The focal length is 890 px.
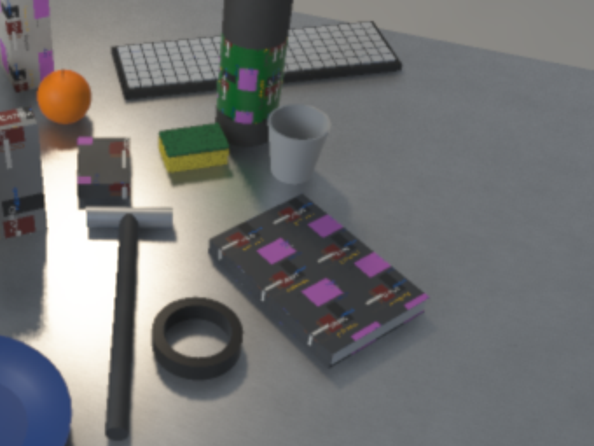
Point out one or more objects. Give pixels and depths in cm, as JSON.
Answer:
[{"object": "bottle", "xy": [254, 34], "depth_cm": 115.4}]

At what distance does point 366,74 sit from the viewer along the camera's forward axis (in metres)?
1.44

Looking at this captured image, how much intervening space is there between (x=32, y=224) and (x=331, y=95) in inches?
20.37

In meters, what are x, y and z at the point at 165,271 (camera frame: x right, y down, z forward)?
(-0.159, 0.058, 1.074)

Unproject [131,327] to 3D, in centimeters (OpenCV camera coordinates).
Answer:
(-18.2, 11.6, 97.7)

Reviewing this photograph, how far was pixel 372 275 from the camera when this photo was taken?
1.08 m

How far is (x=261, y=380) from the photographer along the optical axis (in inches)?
38.26

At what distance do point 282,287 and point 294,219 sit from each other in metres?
0.12

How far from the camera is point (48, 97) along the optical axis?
122.0cm

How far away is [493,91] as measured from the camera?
4.704ft

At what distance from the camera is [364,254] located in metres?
1.10

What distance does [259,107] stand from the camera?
1.23 metres

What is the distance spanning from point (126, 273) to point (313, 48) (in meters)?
0.58

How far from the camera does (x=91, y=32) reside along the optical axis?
1.45 m
